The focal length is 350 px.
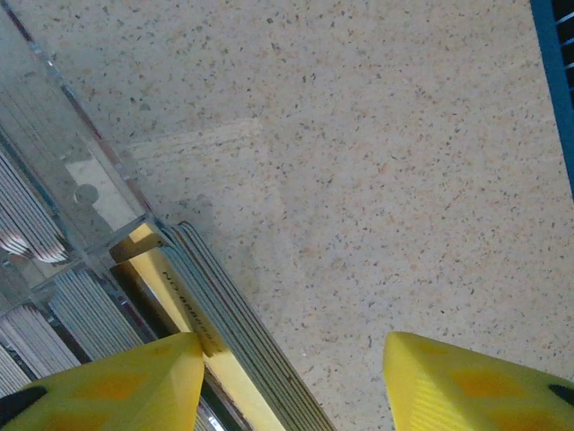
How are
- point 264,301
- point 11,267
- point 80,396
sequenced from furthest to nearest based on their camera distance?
1. point 264,301
2. point 11,267
3. point 80,396

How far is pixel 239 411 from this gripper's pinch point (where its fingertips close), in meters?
0.03

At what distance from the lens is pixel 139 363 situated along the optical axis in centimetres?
7.3

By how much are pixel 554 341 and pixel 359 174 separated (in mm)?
210

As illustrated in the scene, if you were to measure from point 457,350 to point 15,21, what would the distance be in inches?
9.23

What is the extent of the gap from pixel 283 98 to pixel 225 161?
53 mm

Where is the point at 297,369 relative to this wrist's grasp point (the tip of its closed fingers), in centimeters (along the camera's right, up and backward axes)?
(0.4, -5.6, -11.8)

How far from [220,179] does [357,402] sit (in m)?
0.17

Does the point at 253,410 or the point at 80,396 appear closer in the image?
the point at 80,396

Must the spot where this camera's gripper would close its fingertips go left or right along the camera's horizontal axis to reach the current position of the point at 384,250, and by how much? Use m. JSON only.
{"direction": "right", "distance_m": 0.061}

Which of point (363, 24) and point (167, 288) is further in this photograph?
point (363, 24)

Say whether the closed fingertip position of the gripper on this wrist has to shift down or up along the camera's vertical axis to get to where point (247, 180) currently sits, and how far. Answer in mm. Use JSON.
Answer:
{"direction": "up", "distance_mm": 57}

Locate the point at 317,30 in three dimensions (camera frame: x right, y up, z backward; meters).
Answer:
(0.018, 0.117, -0.218)

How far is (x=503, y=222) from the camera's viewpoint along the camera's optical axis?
258mm

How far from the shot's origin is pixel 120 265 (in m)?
0.10

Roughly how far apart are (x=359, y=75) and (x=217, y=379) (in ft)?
0.65

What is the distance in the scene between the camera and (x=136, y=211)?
187 mm

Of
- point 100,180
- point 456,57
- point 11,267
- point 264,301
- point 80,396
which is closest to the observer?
point 80,396

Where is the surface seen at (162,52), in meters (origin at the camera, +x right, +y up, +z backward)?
(-0.069, 0.092, -0.192)

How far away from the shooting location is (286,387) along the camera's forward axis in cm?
10.7

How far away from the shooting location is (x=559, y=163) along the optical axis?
27.5cm

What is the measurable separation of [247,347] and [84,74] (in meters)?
0.17

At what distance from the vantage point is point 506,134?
26.0 centimetres

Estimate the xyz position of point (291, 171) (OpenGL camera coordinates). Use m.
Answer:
(0.002, 0.028, -0.212)

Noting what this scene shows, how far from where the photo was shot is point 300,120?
8.44 inches

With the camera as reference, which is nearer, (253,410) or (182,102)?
(253,410)

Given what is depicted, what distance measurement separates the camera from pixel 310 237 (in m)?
0.21
